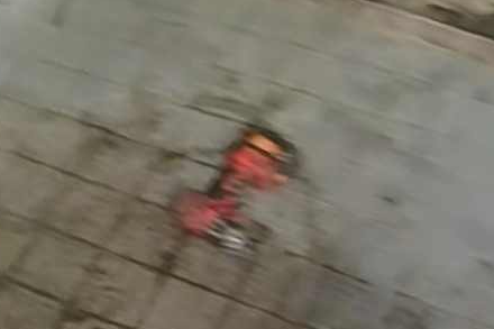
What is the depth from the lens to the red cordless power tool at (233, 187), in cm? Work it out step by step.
Edge pixels: (273, 130), (206, 238)
Real span parallel to the image plane ≈ 28.4 cm
Apparent span = √((273 - 206)² + (238 - 130)²) = 127 px
Focal length ≈ 800 px
Depth = focal length · real span / apparent span = 800 · 28.4 / 127 = 178.9 cm
